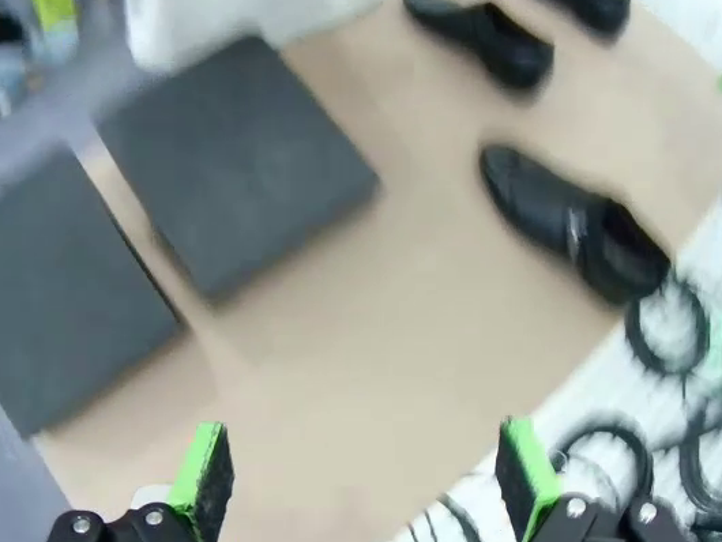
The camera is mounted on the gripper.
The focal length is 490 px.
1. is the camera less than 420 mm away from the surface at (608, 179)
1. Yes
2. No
2
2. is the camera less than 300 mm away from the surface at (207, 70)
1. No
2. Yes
1
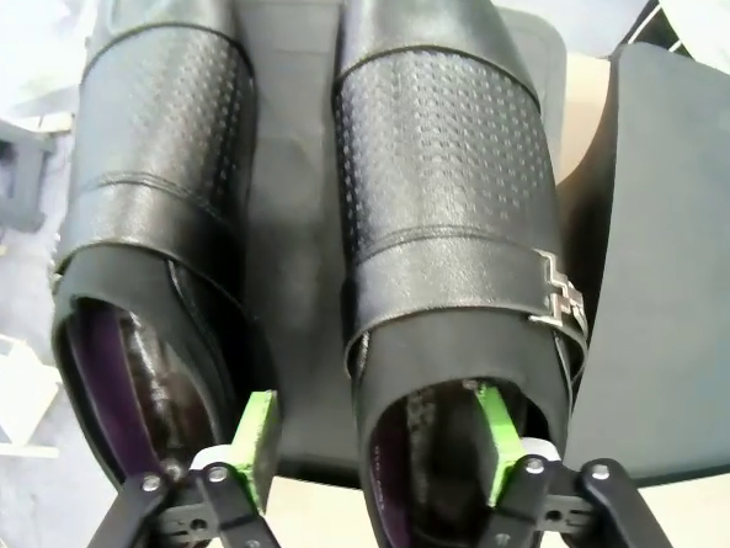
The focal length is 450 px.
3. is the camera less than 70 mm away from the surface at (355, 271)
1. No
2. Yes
1
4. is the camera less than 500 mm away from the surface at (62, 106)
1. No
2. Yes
1
